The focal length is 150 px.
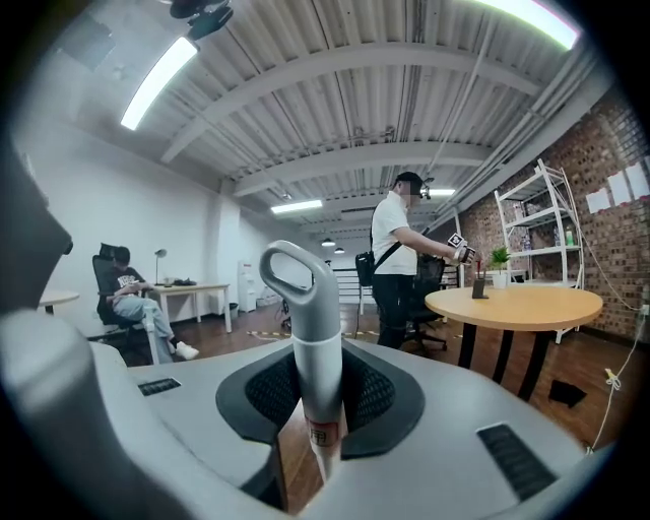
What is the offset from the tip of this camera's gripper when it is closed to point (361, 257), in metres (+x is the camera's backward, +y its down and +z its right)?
(-1.103, -0.058, 0.310)

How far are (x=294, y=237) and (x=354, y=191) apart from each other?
3.343m

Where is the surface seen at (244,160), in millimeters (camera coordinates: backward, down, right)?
(-2756, -2071, -1678)

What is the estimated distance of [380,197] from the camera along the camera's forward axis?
4659 millimetres

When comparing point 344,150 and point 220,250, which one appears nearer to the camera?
point 344,150

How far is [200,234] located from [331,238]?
4604 mm

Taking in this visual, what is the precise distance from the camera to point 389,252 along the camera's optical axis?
98.3cm

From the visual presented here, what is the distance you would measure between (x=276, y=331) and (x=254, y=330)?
0.415 meters

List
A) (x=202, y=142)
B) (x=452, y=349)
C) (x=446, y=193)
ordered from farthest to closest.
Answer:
(x=446, y=193)
(x=202, y=142)
(x=452, y=349)

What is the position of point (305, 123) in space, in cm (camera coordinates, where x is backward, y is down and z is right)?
(-199.8, -216.1, -28.7)

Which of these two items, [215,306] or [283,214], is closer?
[215,306]

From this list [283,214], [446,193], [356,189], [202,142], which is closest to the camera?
[202,142]

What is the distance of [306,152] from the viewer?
2.727 meters

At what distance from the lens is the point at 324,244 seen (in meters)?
6.119

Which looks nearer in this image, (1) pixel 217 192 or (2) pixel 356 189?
(1) pixel 217 192

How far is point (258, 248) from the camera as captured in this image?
4.823 m

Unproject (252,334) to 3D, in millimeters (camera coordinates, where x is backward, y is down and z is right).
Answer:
(-2301, 1287, -1186)

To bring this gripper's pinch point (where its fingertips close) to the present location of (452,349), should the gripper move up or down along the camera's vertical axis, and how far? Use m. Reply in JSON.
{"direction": "down", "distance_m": 1.054}

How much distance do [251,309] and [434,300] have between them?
13.926 ft

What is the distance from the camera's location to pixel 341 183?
154.53 inches

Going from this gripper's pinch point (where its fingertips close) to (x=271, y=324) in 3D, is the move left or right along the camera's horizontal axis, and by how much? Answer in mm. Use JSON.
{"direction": "left", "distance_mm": 1023}

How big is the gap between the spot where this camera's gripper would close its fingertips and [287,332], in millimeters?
2733

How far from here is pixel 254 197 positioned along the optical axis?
4419mm

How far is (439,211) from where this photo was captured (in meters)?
4.677

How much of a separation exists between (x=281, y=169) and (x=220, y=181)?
5.572 ft

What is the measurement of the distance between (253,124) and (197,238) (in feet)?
8.310

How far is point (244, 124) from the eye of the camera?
1.851 meters
